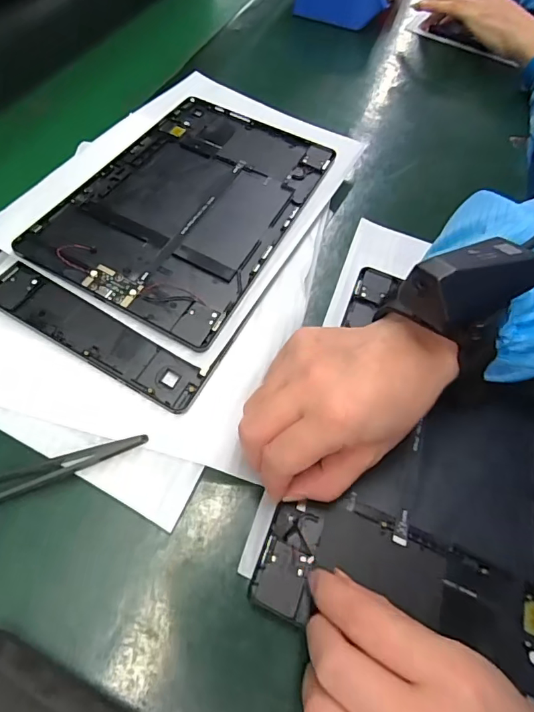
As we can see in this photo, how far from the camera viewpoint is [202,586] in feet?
0.85

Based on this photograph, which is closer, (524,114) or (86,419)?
(86,419)

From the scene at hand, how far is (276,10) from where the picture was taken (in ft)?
1.93

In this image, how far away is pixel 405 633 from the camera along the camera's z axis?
0.22 m

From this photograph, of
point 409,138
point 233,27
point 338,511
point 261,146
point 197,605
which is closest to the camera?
point 197,605

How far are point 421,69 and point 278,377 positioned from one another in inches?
20.70

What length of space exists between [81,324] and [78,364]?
2.8cm

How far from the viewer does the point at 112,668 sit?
0.24 m

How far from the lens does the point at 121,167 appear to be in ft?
1.20

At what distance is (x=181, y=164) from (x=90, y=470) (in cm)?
25.8

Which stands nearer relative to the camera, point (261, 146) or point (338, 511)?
point (338, 511)

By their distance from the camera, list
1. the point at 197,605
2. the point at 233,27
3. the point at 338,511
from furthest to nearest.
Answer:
the point at 233,27
the point at 338,511
the point at 197,605

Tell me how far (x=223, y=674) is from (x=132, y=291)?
211 millimetres

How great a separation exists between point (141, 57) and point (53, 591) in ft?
2.15

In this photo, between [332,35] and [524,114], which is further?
[332,35]

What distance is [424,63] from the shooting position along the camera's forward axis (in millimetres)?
574

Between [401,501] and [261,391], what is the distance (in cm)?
10.4

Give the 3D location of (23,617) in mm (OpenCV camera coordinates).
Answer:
(-119, 120, 239)

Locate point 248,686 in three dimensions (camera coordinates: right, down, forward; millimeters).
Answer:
(-11, 148, 247)

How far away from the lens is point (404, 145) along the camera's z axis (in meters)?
0.47

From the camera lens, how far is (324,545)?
0.902 feet

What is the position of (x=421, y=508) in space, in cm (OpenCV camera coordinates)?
(8.6, 8.1, 29.3)

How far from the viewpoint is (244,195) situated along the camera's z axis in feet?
1.22
